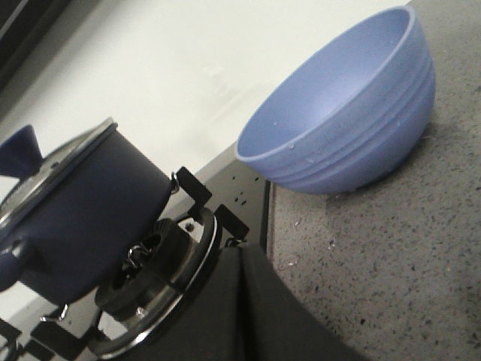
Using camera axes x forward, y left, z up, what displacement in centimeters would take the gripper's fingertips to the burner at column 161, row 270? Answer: (20.9, 7.3, -5.4)
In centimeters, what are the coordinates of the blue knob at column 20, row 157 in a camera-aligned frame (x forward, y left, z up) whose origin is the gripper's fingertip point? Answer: (20.6, 19.4, 4.5)
